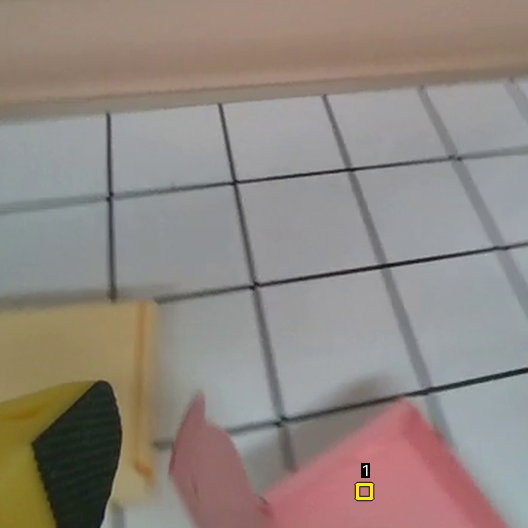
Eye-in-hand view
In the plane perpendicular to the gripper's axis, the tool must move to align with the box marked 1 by 2.2 cm to the right and 24.0 cm down.
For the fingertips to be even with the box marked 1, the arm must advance 16.6 cm.
